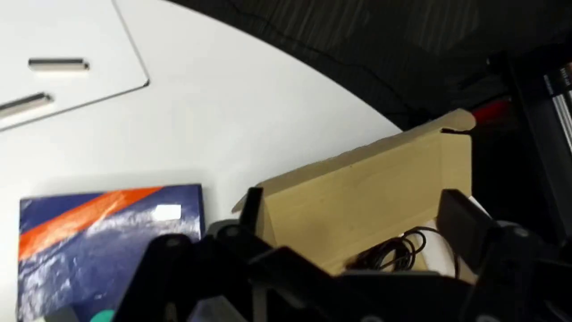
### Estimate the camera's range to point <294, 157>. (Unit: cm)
46.0 cm.

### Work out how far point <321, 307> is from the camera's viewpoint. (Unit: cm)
7.3 cm.

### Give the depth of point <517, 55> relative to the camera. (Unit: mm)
490 mm.

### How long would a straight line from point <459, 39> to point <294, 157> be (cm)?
156.7 cm.

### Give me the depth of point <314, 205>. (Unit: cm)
36.6 cm.

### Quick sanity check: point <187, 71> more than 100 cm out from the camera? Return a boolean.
False

